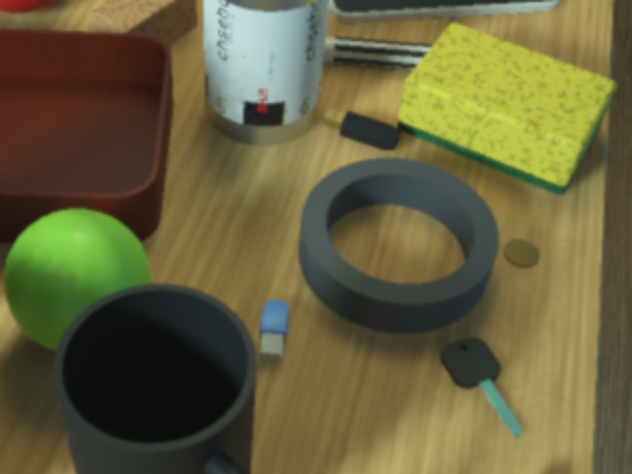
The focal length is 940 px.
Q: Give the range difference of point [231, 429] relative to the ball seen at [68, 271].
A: about -8.5 cm
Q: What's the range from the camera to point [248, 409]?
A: about 31.7 cm
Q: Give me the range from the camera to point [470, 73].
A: about 54.7 cm
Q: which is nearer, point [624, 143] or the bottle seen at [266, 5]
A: the bottle seen at [266, 5]
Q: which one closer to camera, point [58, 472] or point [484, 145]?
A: point [58, 472]
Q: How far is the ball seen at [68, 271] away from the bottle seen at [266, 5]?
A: about 17.4 cm
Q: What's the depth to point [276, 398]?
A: about 43.3 cm
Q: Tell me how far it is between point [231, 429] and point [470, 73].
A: about 30.8 cm
